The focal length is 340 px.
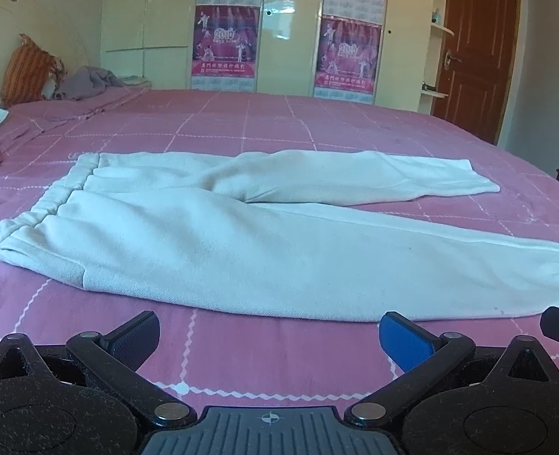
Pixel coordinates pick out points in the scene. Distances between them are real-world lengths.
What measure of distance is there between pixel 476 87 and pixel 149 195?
3.08 m

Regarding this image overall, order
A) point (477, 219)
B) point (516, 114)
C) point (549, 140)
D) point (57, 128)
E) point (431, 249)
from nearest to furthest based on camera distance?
1. point (431, 249)
2. point (477, 219)
3. point (57, 128)
4. point (549, 140)
5. point (516, 114)

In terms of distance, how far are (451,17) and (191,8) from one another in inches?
81.14

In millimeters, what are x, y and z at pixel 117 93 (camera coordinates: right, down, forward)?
(-667, -562, 1215)

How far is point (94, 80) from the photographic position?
1175mm

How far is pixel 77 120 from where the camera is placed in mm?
818

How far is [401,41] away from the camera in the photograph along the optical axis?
186.4cm

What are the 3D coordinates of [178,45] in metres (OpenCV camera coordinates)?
(-0.600, -1.109, 1.776)

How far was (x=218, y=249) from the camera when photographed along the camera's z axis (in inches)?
13.79

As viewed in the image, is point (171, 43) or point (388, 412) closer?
point (388, 412)

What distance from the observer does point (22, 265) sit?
276mm

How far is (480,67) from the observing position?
2.38m

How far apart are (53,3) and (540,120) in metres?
3.55

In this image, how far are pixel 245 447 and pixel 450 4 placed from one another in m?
3.13

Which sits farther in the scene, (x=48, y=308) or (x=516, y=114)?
(x=516, y=114)

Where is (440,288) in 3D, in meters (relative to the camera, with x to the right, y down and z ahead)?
(0.168, 0.062, 0.320)

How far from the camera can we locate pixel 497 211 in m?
0.56

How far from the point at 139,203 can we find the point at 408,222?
362mm

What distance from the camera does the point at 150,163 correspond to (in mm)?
527

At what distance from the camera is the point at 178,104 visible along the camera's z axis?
108.0 cm

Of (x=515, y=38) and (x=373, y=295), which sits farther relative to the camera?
(x=515, y=38)

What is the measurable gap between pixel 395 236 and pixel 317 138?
433mm

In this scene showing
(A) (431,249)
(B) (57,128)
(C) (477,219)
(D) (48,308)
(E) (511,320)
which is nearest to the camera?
(D) (48,308)
